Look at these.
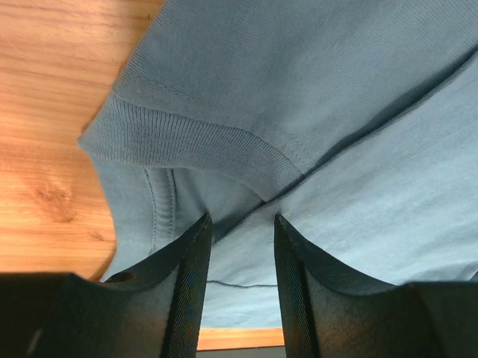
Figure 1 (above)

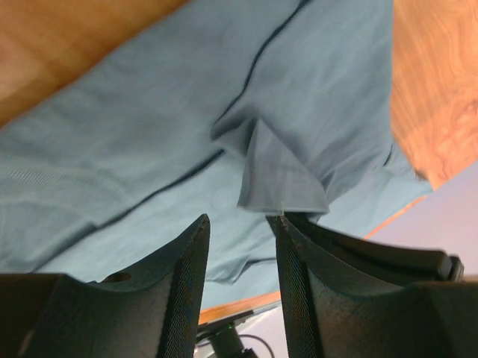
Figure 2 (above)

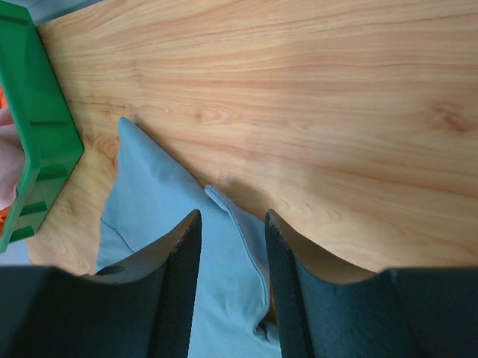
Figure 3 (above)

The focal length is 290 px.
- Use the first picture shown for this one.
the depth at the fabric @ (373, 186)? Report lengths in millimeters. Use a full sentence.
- The fabric @ (373, 186) has a depth from the camera of 136 millimeters.
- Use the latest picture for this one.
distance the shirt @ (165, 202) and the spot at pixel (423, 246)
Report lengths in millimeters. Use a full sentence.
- Between the shirt @ (165, 202) and the spot at pixel (423, 246), the distance is 177 millimeters.
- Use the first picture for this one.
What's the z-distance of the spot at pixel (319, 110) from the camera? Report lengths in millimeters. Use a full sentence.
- Looking through the camera, the spot at pixel (319, 110) is about 103 millimeters away.
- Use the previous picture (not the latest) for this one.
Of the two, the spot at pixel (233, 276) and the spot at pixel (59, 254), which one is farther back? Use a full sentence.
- Between the spot at pixel (233, 276) and the spot at pixel (59, 254), the more distant from the lens is the spot at pixel (233, 276).
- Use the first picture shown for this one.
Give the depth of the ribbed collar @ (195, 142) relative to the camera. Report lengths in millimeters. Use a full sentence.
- In camera coordinates, the ribbed collar @ (195, 142) has a depth of 107 millimeters.
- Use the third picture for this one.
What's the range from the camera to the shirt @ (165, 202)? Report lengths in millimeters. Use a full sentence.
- The shirt @ (165, 202) appears at a camera distance of 235 millimeters.
